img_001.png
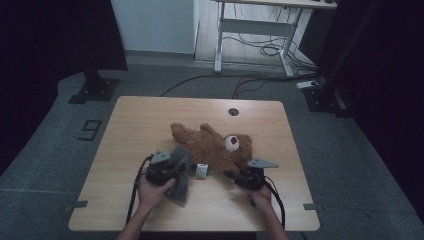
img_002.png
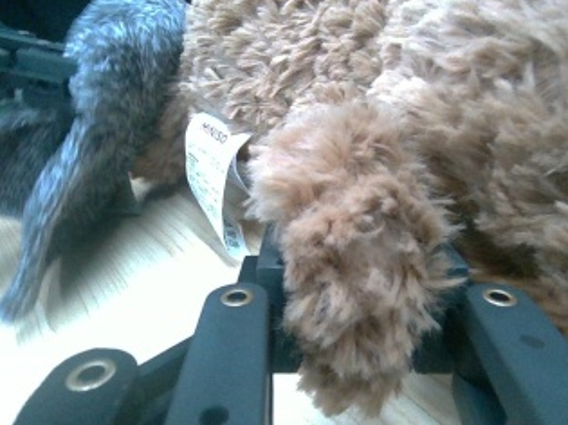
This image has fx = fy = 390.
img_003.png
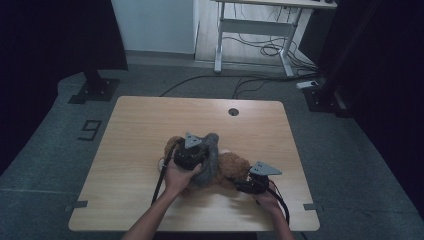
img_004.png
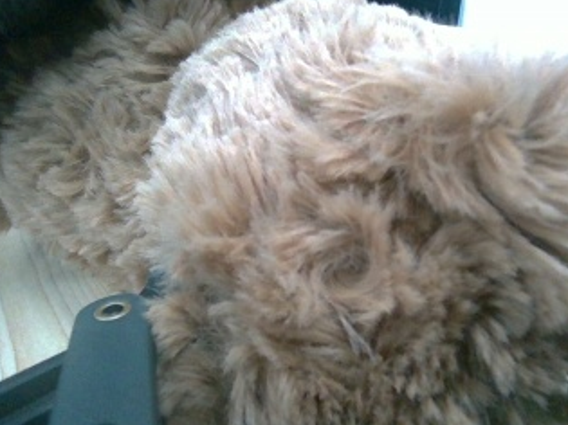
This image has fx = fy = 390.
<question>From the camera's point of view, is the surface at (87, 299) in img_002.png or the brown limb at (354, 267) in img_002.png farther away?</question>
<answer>surface at (87, 299) in img_002.png</answer>
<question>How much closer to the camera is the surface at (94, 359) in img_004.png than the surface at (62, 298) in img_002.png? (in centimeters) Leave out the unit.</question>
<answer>16.3</answer>
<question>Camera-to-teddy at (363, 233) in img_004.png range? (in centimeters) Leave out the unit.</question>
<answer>6.4</answer>
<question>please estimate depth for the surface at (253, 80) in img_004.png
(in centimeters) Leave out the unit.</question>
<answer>8.3</answer>
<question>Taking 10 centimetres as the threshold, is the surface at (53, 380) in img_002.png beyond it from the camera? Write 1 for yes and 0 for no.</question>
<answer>0</answer>
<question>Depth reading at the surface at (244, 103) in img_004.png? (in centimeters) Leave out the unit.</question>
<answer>8.0</answer>
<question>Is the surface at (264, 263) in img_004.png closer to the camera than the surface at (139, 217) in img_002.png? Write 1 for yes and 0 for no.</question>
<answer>1</answer>
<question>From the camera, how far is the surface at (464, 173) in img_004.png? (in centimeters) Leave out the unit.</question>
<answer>6.2</answer>
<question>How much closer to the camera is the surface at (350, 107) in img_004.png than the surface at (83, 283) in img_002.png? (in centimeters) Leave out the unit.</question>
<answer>16.3</answer>
